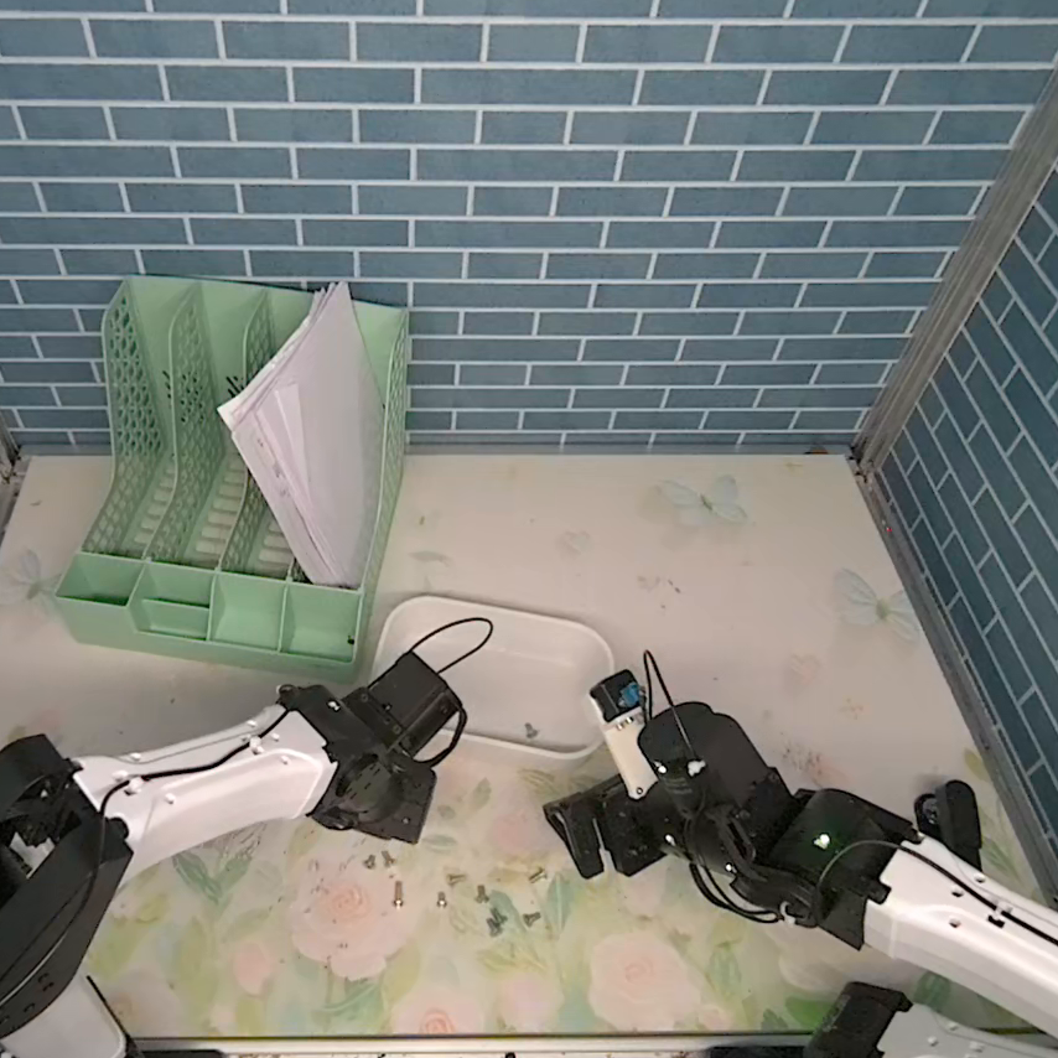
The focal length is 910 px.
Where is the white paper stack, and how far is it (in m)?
(306, 425), 0.923 m
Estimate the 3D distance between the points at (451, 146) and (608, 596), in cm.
53.4
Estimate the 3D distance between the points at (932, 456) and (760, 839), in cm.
76.0
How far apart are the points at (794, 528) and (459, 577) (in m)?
0.441
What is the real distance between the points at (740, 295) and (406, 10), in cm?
50.7
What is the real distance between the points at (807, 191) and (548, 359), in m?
0.340
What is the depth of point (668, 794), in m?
0.629
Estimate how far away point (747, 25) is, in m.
0.849
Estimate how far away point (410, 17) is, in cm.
84.2
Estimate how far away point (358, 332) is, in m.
1.030
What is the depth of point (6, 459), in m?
1.244
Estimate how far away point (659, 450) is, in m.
1.289
